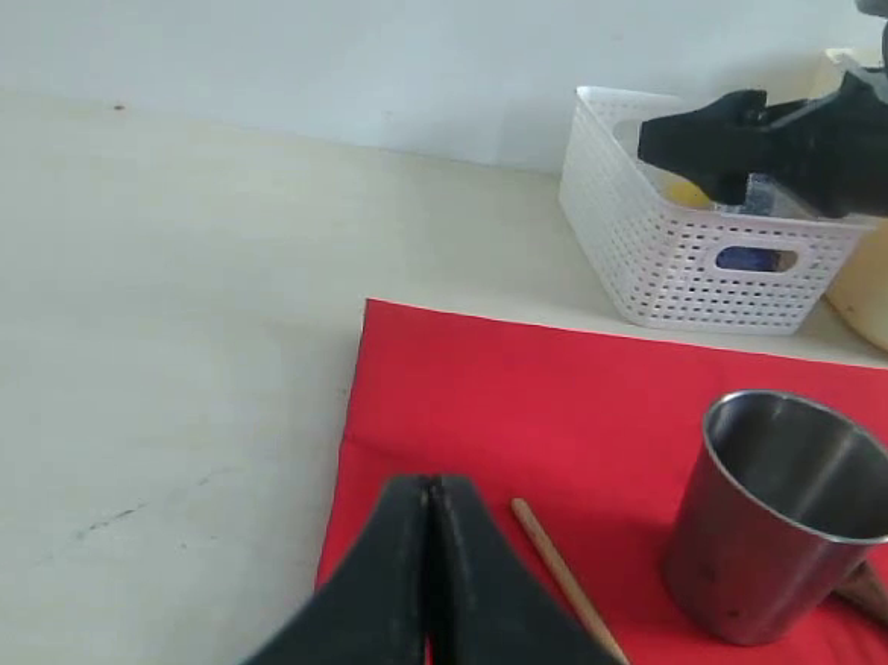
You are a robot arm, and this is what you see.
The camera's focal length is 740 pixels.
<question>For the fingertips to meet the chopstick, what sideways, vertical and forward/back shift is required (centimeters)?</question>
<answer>5.9 centimetres to the right; 13.6 centimetres down; 15.0 centimetres forward</answer>
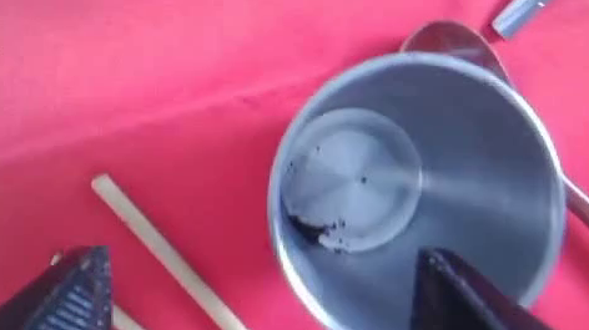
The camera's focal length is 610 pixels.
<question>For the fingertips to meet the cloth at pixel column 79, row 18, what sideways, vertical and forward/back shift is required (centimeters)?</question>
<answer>6.7 centimetres to the left; 3.1 centimetres up; 12.0 centimetres forward</answer>
